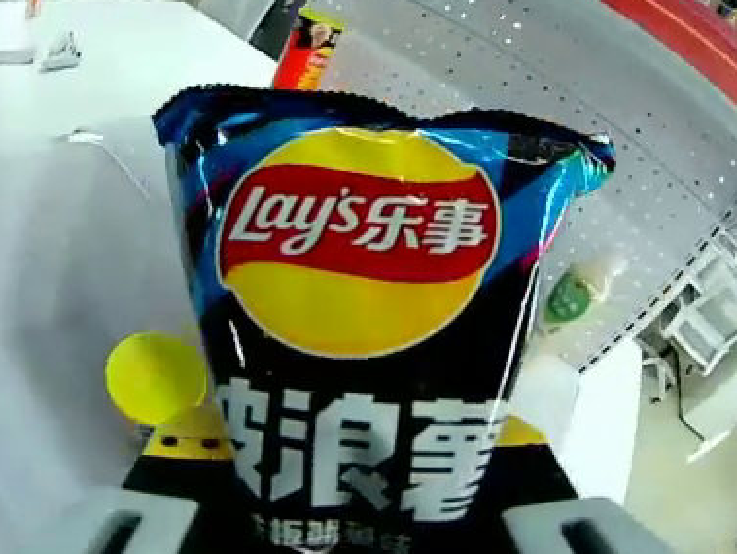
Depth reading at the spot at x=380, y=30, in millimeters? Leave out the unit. 519
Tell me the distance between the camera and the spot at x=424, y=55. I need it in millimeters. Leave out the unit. 499
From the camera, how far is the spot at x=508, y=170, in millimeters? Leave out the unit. 76
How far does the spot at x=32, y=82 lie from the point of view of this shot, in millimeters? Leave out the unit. 654
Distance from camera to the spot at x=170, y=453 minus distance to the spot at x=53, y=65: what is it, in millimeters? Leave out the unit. -647
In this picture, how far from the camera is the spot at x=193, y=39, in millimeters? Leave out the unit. 1206
